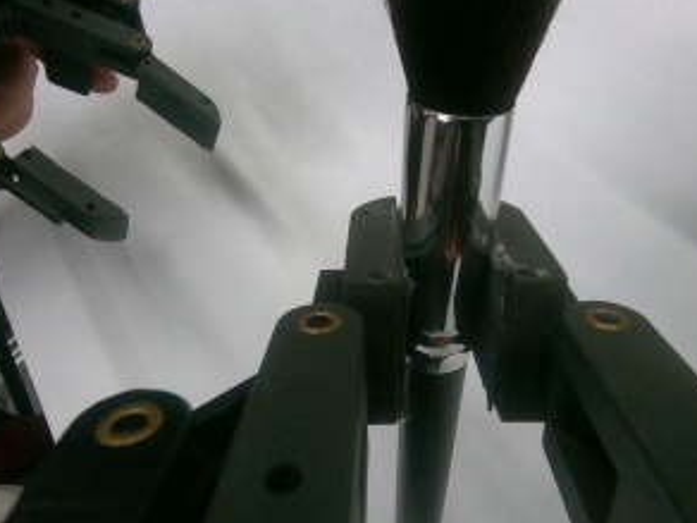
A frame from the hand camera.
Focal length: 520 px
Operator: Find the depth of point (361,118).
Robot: 26 cm.
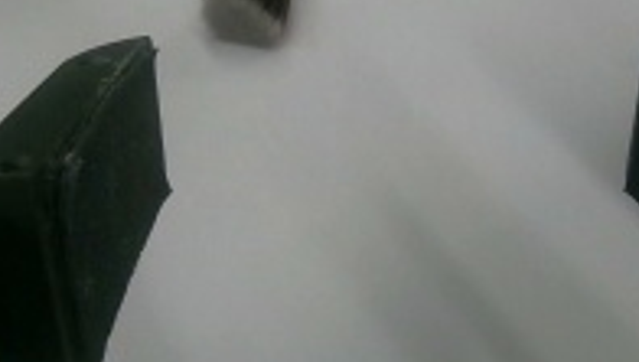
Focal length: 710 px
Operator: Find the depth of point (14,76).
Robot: 22 cm.
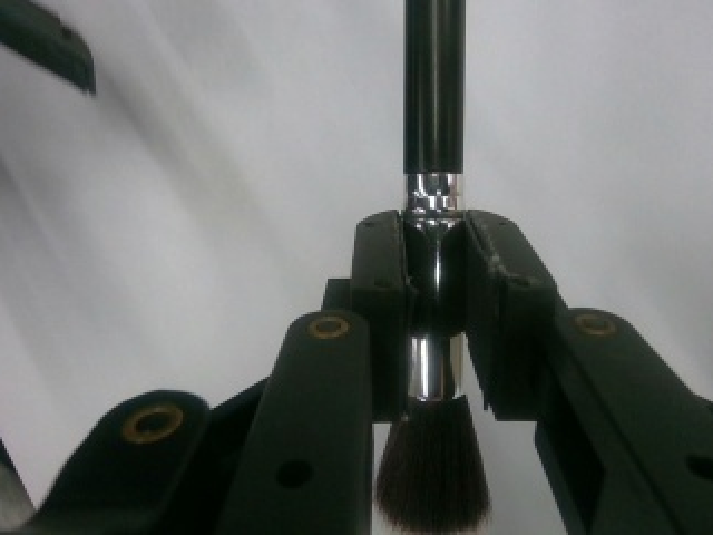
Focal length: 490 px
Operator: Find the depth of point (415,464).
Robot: 9 cm.
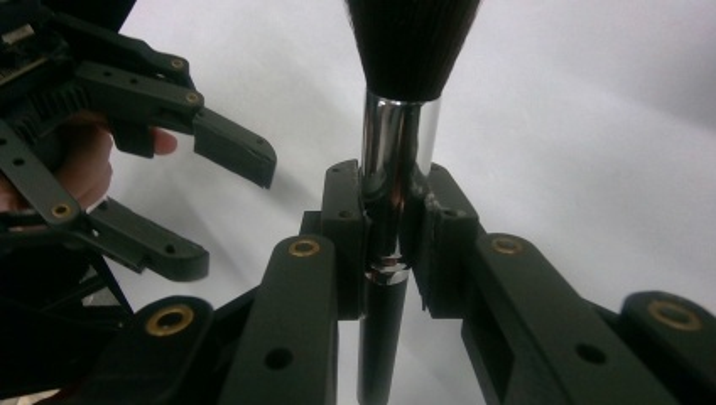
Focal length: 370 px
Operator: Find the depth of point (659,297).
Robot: 6 cm.
